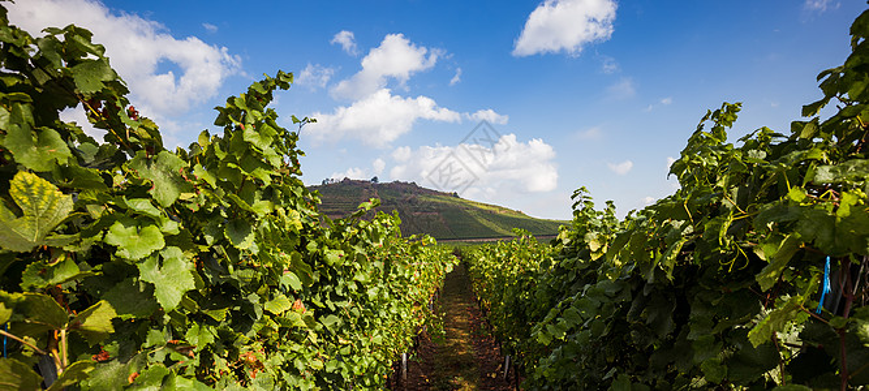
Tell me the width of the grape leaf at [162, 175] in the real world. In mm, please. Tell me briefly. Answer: Just about 110 millimeters.
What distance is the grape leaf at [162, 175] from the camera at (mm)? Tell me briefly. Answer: Looks like 835 millimeters.
